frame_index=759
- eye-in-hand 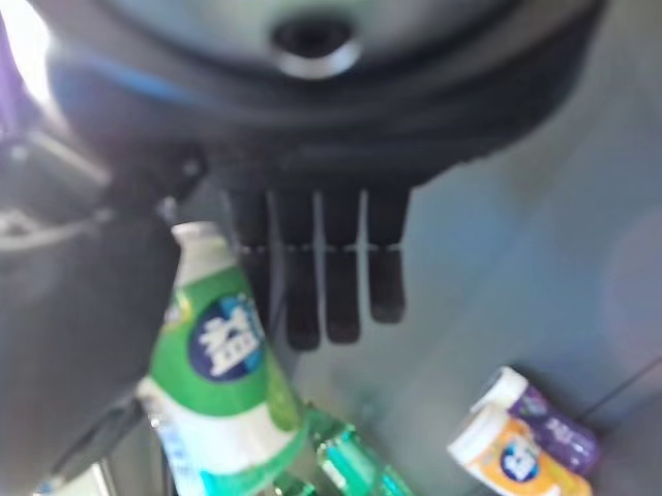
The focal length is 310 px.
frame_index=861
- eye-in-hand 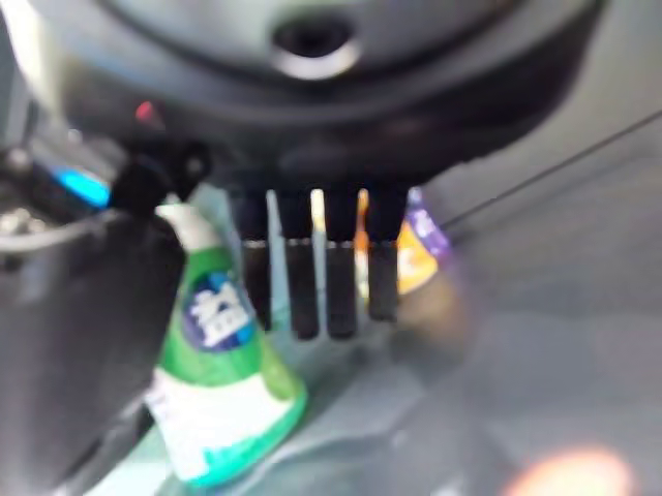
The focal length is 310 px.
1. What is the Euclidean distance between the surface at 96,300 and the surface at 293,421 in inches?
2.8
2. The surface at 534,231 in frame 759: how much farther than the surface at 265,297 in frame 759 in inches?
5.5
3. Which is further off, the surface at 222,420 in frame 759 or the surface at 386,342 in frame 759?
surface at 386,342 in frame 759
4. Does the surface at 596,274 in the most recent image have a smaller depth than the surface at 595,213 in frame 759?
Yep
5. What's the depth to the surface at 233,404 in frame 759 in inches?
3.3
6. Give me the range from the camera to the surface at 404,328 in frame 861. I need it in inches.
4.8
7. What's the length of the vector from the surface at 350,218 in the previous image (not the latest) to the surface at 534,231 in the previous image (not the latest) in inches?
8.8
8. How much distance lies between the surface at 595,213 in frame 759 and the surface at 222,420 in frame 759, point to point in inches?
10.7
